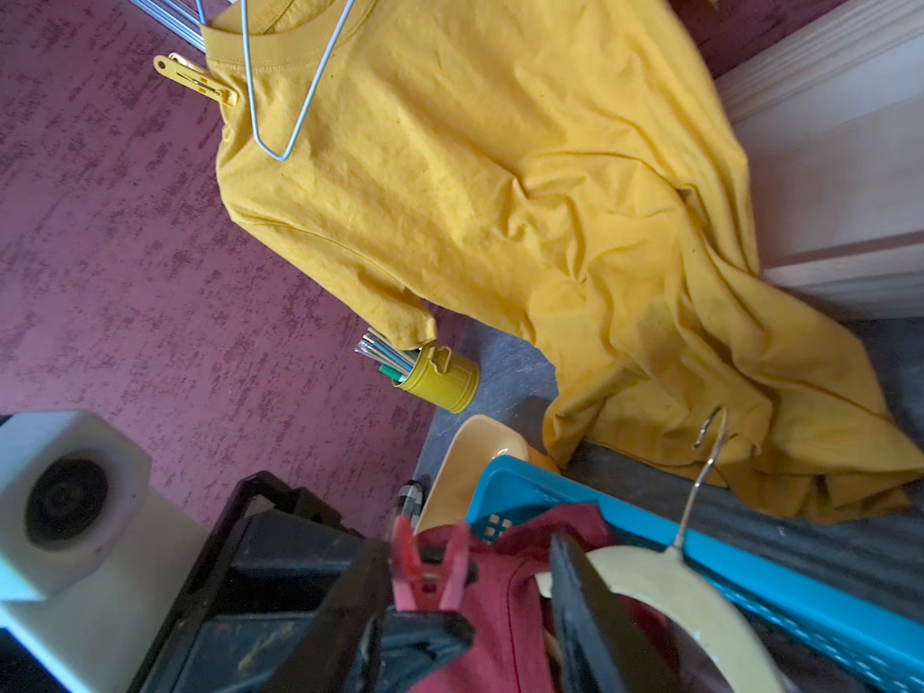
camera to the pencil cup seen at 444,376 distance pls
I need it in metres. 0.614 metres, roughly.
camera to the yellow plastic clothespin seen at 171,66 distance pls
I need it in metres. 0.302 metres, roughly.
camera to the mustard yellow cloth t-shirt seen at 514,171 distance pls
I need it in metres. 0.385 metres, roughly.
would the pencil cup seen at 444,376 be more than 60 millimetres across Yes.
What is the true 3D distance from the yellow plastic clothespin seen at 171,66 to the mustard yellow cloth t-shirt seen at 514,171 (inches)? approx 11.5 inches
